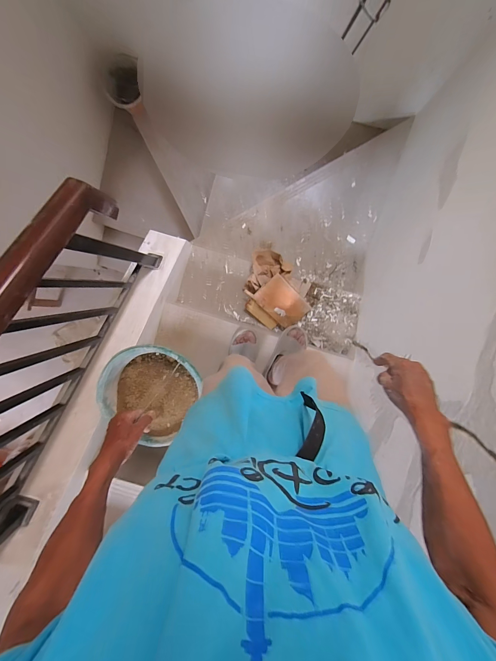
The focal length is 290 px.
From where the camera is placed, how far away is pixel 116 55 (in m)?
1.559

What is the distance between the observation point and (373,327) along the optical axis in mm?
1099

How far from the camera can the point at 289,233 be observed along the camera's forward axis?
146.2 cm

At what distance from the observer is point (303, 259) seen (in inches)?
58.37

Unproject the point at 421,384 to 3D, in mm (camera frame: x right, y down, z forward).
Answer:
(287, 90, 477)

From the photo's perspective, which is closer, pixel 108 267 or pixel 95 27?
pixel 95 27

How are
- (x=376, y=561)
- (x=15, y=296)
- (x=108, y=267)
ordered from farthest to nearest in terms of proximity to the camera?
(x=108, y=267) > (x=15, y=296) > (x=376, y=561)

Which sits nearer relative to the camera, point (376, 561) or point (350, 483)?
point (376, 561)

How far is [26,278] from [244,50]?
5.443ft

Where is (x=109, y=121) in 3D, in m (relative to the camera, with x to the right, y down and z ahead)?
(-0.899, -1.361, 1.881)

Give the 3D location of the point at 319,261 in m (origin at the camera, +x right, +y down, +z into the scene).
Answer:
(0.368, -0.353, 1.478)

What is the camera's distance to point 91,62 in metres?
1.614

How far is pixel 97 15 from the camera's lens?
1.474 metres

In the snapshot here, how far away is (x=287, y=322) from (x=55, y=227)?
0.941 meters

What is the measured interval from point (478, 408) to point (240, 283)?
990 millimetres

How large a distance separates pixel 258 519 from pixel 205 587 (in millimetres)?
61

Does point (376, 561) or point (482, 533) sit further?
point (482, 533)

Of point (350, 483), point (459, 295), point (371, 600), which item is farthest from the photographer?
point (459, 295)

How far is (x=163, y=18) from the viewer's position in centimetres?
145.6

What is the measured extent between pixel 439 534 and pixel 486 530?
5.1 cm

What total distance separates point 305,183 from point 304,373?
3.713 feet

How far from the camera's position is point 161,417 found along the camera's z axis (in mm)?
778

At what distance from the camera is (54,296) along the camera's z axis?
2.259 metres
